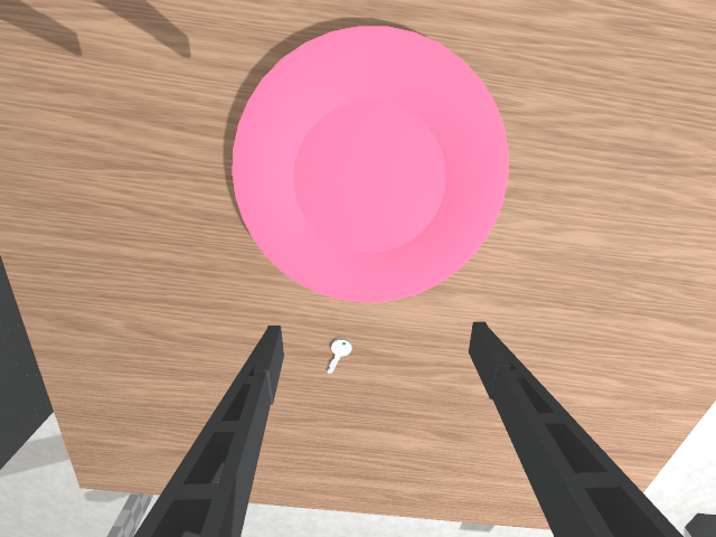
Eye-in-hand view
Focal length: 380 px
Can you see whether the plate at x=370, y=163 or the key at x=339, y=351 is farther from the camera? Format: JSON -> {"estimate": "key"}
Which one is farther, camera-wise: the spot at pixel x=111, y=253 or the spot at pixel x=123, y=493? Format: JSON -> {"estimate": "spot at pixel x=123, y=493"}
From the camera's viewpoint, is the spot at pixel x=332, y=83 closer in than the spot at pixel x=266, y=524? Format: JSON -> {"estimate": true}
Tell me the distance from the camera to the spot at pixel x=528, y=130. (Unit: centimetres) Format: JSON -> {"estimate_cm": 32.9}
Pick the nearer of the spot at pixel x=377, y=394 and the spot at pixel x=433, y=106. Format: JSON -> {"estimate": "spot at pixel x=433, y=106"}
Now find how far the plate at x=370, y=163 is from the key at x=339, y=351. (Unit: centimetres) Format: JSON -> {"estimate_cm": 22.0}
